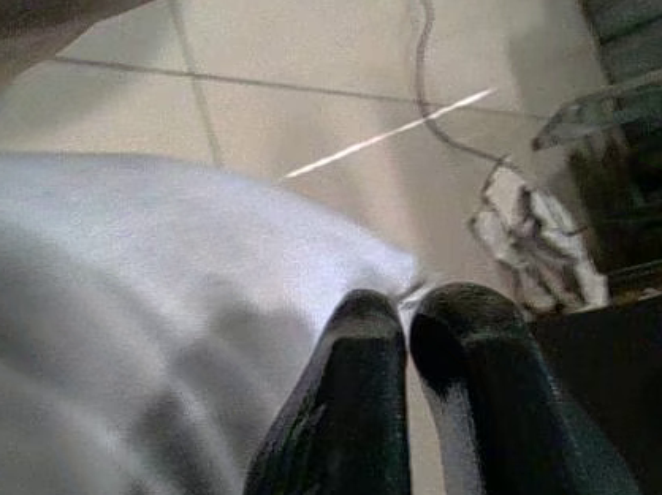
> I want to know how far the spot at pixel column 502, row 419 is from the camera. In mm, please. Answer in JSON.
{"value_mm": 64}
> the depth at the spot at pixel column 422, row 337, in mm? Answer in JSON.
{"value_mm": 93}
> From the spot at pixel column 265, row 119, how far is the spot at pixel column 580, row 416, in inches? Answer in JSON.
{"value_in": 29.5}
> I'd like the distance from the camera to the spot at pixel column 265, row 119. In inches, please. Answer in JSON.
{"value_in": 31.1}
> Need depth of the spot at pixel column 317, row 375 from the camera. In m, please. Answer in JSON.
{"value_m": 0.076}
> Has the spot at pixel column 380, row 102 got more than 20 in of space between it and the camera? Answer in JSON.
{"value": true}
